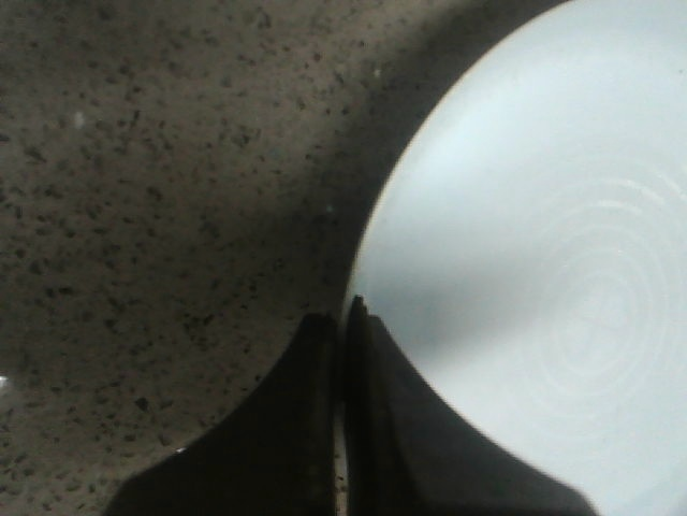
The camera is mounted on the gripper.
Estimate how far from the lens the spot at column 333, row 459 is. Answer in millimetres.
71 mm
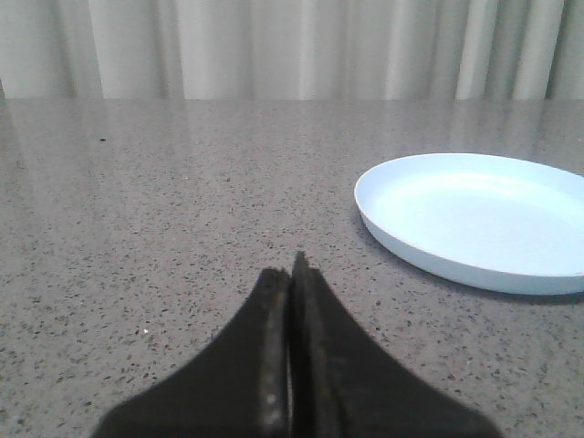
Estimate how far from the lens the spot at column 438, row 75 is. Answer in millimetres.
689 mm
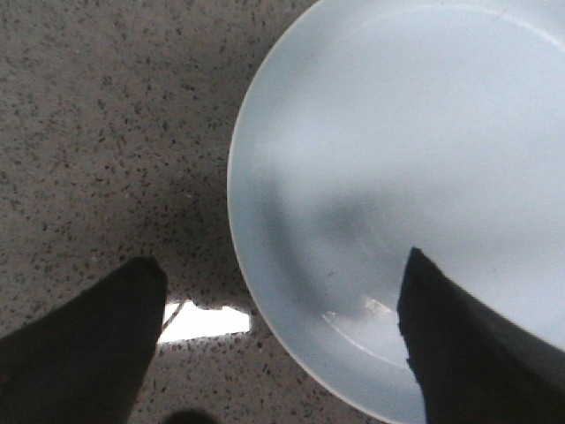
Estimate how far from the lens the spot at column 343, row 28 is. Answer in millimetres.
184 mm
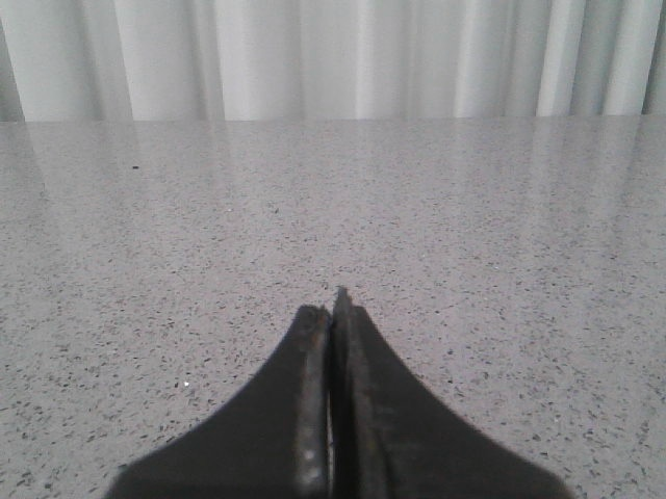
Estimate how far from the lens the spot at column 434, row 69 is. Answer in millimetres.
677 mm
